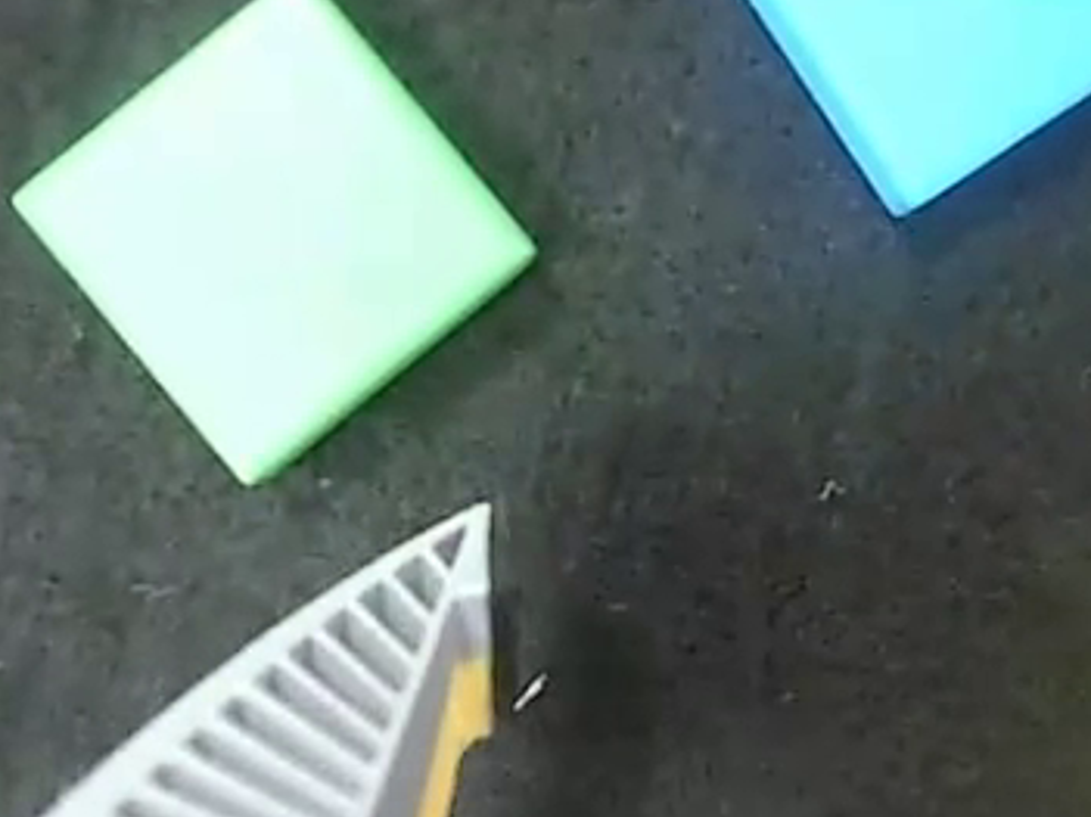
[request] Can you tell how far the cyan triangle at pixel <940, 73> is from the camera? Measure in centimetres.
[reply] 13.3
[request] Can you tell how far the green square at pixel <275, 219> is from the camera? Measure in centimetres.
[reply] 13.2
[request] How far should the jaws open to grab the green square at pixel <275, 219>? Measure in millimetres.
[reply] 35
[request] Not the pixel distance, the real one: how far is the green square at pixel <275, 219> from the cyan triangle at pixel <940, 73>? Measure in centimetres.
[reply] 6.4
